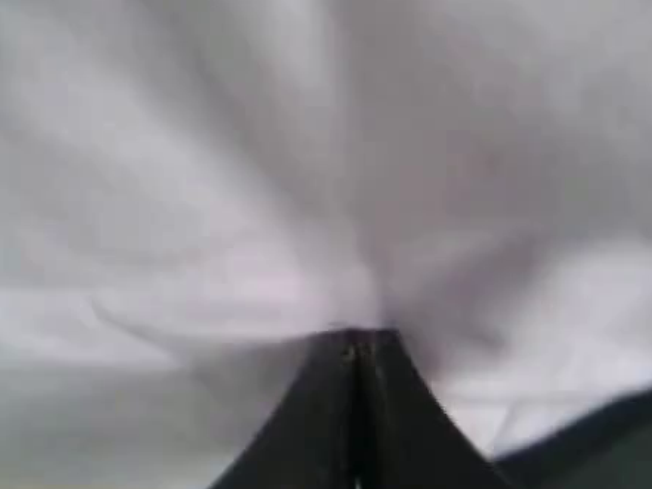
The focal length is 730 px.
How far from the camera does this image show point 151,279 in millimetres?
107

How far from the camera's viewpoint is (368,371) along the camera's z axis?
0.10 metres

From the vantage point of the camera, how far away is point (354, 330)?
116 mm

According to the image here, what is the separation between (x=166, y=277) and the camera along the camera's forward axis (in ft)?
0.35

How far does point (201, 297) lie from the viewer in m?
0.11

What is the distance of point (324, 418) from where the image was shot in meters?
0.09

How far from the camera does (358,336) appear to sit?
11.4 cm
